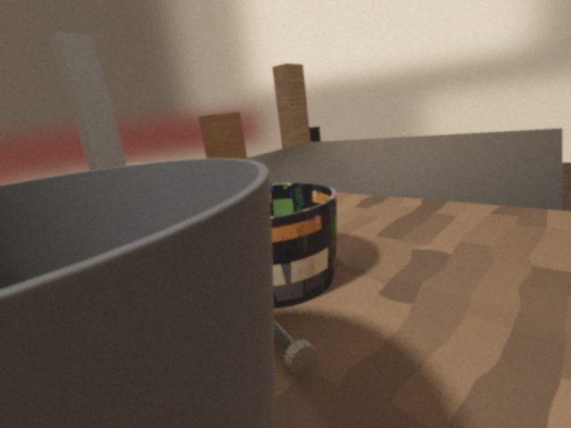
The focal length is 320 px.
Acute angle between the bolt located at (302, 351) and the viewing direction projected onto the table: 27°
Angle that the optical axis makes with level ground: 17°
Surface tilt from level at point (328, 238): 85°
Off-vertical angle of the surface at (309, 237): 4°
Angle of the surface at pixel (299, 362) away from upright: 0°
